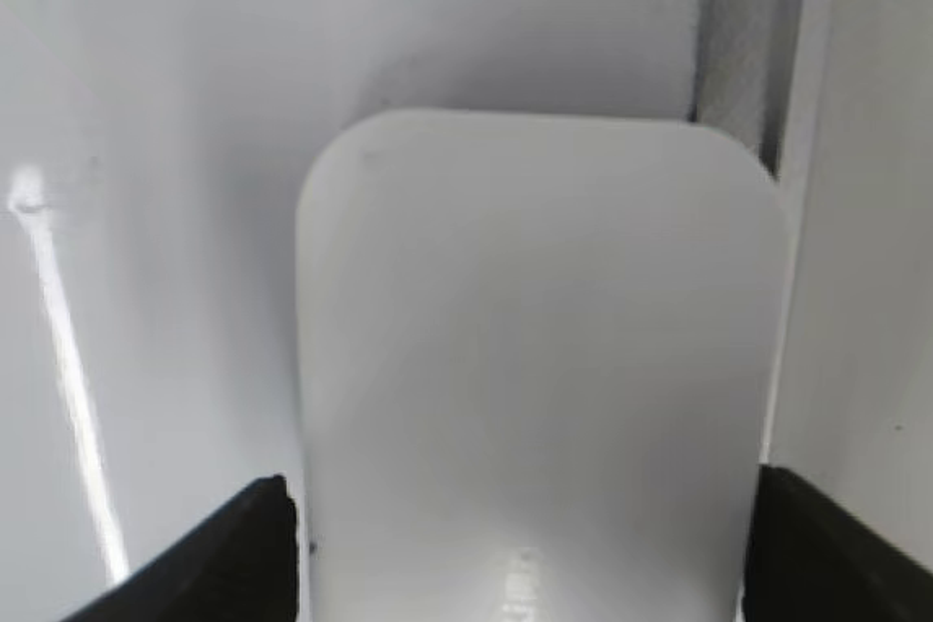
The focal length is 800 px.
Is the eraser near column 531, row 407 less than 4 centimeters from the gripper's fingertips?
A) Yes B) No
A
